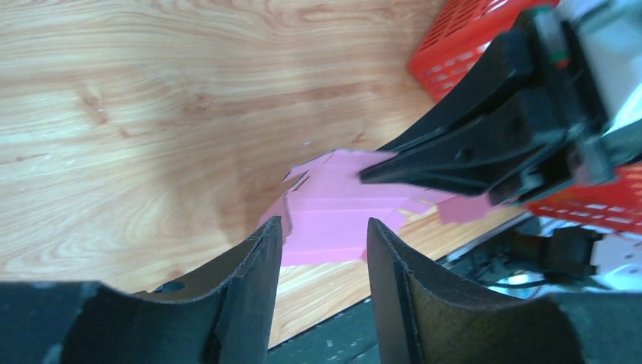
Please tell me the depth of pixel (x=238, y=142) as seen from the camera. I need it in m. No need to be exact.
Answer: 0.35 m
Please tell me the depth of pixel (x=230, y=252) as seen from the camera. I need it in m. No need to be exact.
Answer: 0.10 m
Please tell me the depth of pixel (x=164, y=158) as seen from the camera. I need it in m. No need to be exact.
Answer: 0.31 m
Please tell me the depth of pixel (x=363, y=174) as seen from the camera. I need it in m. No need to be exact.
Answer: 0.22 m
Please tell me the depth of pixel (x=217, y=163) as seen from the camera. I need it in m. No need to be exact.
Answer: 0.34 m
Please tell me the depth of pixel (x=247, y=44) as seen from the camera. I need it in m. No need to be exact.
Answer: 0.35 m
